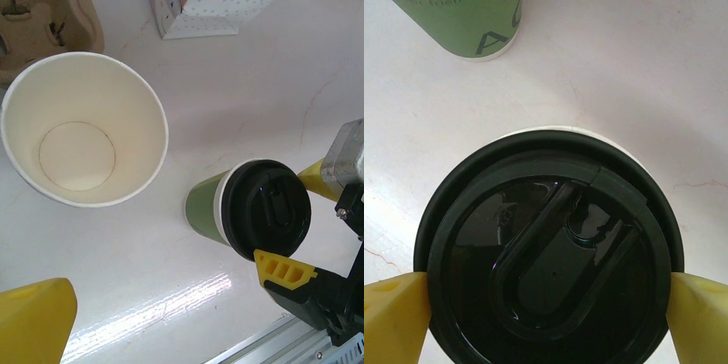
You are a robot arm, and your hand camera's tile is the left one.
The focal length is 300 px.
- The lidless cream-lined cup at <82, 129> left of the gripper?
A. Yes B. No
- A
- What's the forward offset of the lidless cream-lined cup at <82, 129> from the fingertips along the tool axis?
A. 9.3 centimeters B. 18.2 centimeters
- B
